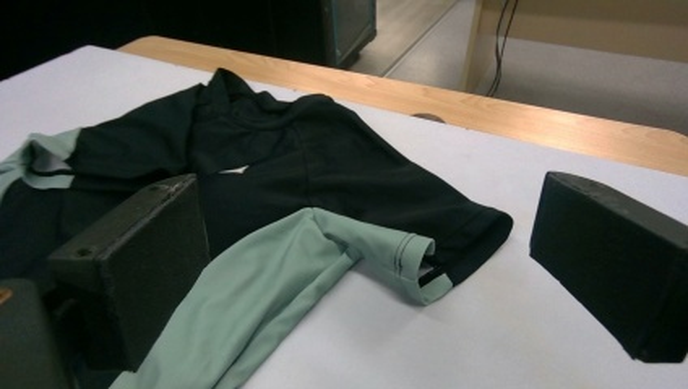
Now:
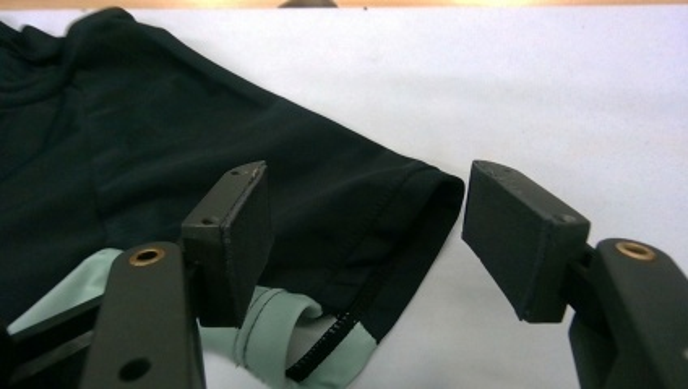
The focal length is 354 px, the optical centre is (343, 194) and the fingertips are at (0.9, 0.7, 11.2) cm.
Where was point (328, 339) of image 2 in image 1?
[428, 276]
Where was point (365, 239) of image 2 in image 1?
[455, 235]
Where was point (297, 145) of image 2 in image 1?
[421, 186]
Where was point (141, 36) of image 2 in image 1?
[343, 113]
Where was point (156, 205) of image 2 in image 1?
[338, 195]
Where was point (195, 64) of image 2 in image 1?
[368, 133]
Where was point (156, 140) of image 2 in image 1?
[340, 164]
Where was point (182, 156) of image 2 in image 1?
[355, 176]
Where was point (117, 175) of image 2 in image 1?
[320, 175]
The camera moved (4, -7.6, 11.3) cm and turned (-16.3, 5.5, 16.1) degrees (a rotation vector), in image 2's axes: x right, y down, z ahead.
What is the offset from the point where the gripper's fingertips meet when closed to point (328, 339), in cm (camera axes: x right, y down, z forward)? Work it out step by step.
Match in image 1: (428, 276)
Lens distortion: small
With the camera's turn undone = (428, 276) rotated by (16.3, -5.5, -16.1) degrees = (397, 153)
Parallax in y = 153 - 339 = -186 px
Pixels from centre = 153 - 194 = -41 px
Depth = (focal length * move down - pixels from centre * move ahead) / parallax = (354 * (-7.6) - (-41) * 11.3) / (-186) = (-2690.4 - (-463.3)) / (-186) = -2227.1 / (-186) = 12.0 cm
Right of the camera = (x - centre x) * depth / focal length = (328 - 343) * 12.0 / 354 = -0.5 cm
Down from the camera = (y - centre y) * depth / focal length = (339 - 194) * 12.0 / 354 = 4.9 cm
From the fingertips = (right, down, depth) - fingertips = (-0.5, 4.9, 12.0) - (0.9, 0.7, 11.2) = (-1.4, 4.2, 0.8) cm
Between the fingers? no
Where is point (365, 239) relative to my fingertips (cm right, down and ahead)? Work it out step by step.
Match in image 1: (455, 235)
Lens distortion: small
With the camera's turn undone = (455, 235) rotated by (16.3, -5.5, -16.1) degrees = (413, 107)
Parallax in y = 107 - 239 = -132 px
Pixels from centre = 107 - 194 = -87 px
Depth = (focal length * move down - pixels from centre * move ahead) / parallax = (354 * (-7.6) - (-87) * 11.3) / (-132) = (-2690.4 - (-983.1)) / (-132) = -1707.3 / (-132) = 12.9 cm
Right of the camera = (x - centre x) * depth / focal length = (365 - 343) * 12.9 / 354 = 0.8 cm
Down from the camera = (y - centre y) * depth / focal length = (239 - 194) * 12.9 / 354 = 1.6 cm
From the fingertips = (right, down, depth) - fingertips = (0.8, 1.6, 12.9) - (0.9, 0.7, 11.2) = (-0.1, 0.9, 1.7) cm
Between the fingers? maybe
